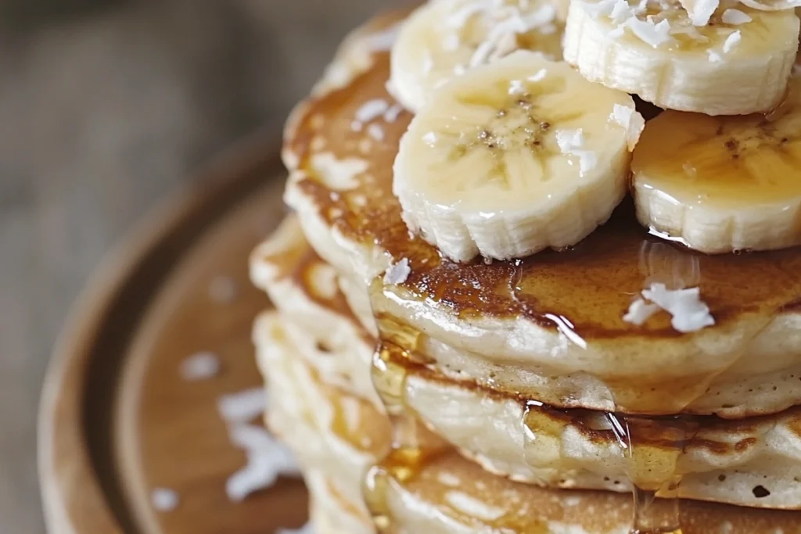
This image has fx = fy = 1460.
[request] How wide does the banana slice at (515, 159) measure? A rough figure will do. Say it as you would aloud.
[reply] Thirty-one millimetres
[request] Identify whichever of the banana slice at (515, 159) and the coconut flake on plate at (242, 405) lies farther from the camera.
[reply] The coconut flake on plate
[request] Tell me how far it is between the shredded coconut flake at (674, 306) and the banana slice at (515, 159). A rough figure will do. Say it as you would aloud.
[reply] Twenty-seven millimetres
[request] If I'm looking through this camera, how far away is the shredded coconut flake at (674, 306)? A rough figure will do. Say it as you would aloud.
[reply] One hundred seventy-two millimetres
